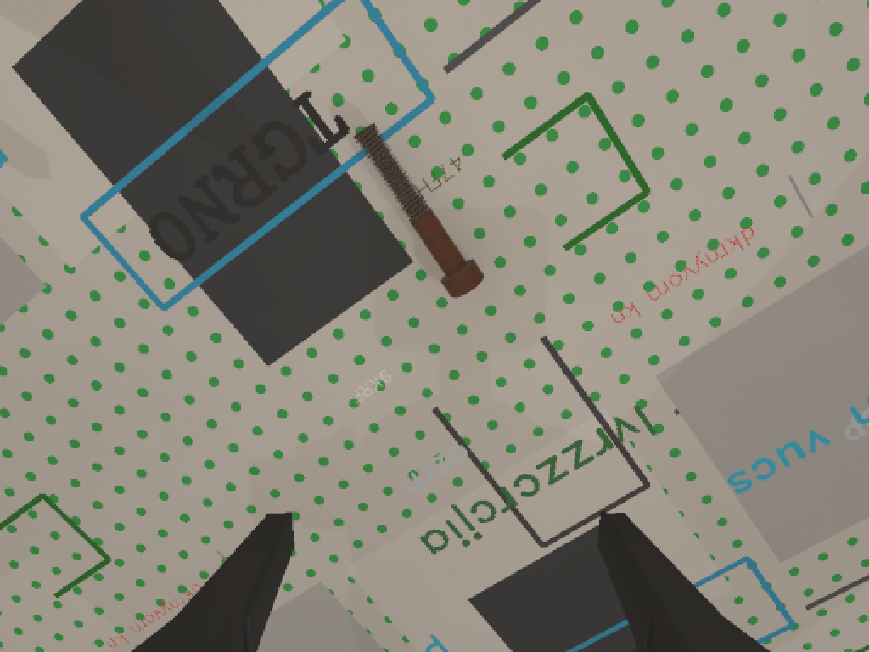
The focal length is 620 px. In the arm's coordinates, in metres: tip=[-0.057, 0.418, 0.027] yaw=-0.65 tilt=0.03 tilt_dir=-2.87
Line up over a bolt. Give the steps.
Bolt: at (421, 218)
Where the gripper would land: (447, 369)
Offset right in the picture ~ -0.008 m
Offset up in the picture ~ 0.052 m
Picture right, in the arm's axes = (cos(yaw), sin(yaw)) = (cos(-0.65), sin(-0.65)) = (0.796, -0.605)
Picture up, in the arm's axes = (-sin(yaw), cos(yaw)) = (0.605, 0.796)
Move = offset right * picture right + offset up * picture up = -0.008 * (0.796, -0.605) + 0.052 * (0.605, 0.796) = (0.025, 0.046) m
Goal = tip + move = (-0.057, 0.418) + (0.025, 0.046) = (-0.032, 0.464) m
Length of the move = sqrt(0.025**2 + 0.046**2) = 0.052 m
Already lined up (within 0.02 m)? 0.052 >= 0.02, so no
